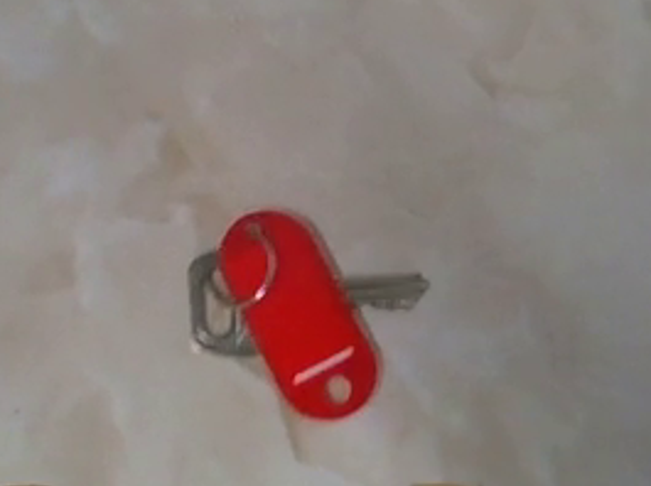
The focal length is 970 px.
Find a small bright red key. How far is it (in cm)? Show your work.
Location: (278, 268)
Edge pixels: (249, 214), (349, 414)
Span in the image = √((349 - 249)² + (414 - 214)²) = 224 px
Actual span ≈ 4.9 cm
Distance = focal length · actual span / span in the image = 970 · 4.9 / 224 = 21.2 cm
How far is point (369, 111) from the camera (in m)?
0.23
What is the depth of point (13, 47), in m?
0.24
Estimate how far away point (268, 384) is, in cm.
21.3
